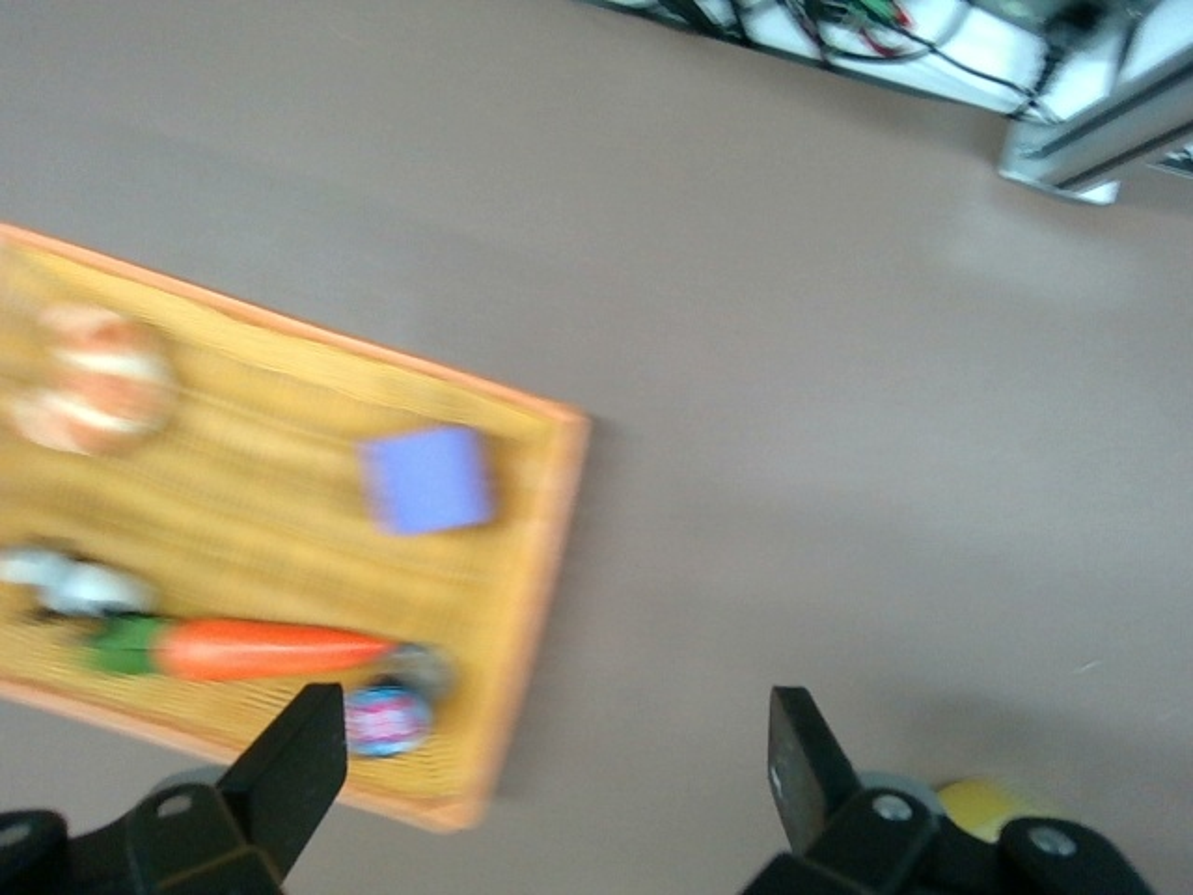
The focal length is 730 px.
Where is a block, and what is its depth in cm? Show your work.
Position in the image: (425, 480)
Edge pixels: (419, 431), (437, 532)
Size in the image = √((437 − 419)² + (532 − 431)²) = 103 px
Real size ≈ 6.4 cm
Depth = focal length × real size / size in the image = 730 × 6.4 / 103 = 45.4 cm
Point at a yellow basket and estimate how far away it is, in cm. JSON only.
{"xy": [453, 653], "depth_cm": 51.7}
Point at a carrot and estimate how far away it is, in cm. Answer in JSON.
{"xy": [261, 647], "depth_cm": 49.0}
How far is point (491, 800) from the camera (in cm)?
53.2
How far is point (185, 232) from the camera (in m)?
0.506
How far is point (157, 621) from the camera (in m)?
0.491
